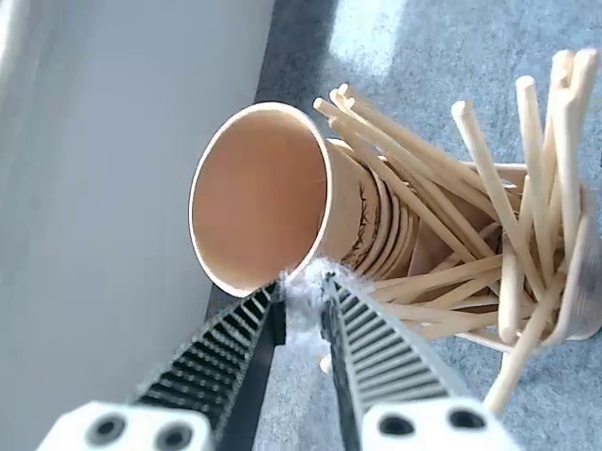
the spot at (92, 373) camera depth = 416 mm.
more remote of the spot at (187, 386) and the spot at (76, 190) = The spot at (76, 190).
3D distance between the spot at (92, 373) and the spot at (76, 190) = 180 mm.
point-to-point distance the spot at (273, 14)–the spot at (187, 386) = 530 mm.
